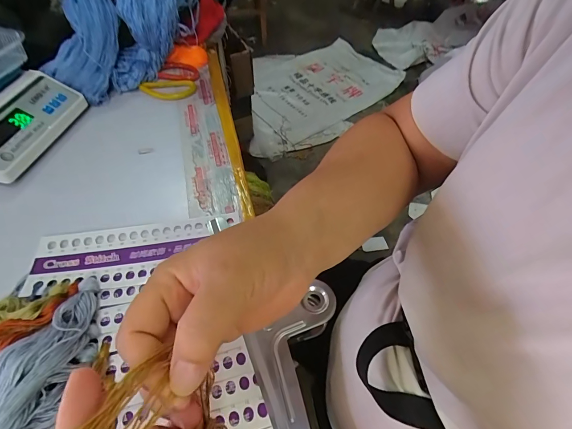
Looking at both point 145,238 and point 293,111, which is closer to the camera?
point 145,238

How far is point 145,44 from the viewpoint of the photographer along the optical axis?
0.582 m

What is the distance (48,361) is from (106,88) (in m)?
0.448

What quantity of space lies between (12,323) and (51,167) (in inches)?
9.18

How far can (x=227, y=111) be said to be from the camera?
60.0 centimetres

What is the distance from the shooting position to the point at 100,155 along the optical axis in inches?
19.39

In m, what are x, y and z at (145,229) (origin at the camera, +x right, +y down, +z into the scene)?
(-0.180, 0.019, 0.428)

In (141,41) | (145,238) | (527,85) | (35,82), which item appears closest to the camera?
(527,85)

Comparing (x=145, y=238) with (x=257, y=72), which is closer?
(x=145, y=238)

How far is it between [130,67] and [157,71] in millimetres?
45

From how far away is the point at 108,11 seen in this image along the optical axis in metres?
0.558

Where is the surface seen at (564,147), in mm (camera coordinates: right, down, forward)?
(154, -37, 186)

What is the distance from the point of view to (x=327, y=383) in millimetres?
398

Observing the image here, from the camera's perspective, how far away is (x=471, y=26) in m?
1.819

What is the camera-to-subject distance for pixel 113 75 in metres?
0.589

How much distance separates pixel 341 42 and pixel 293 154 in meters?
0.907

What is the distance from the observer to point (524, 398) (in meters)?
0.177

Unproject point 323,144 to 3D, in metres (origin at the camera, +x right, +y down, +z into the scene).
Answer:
(0.162, -0.299, 1.441)

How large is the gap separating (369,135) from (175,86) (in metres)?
0.429

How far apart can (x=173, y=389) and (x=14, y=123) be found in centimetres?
53.2

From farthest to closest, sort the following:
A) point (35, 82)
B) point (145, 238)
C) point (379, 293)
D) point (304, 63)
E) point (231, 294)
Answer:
1. point (304, 63)
2. point (35, 82)
3. point (145, 238)
4. point (379, 293)
5. point (231, 294)

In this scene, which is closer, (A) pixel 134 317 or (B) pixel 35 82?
(A) pixel 134 317

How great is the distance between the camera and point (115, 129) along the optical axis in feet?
1.670
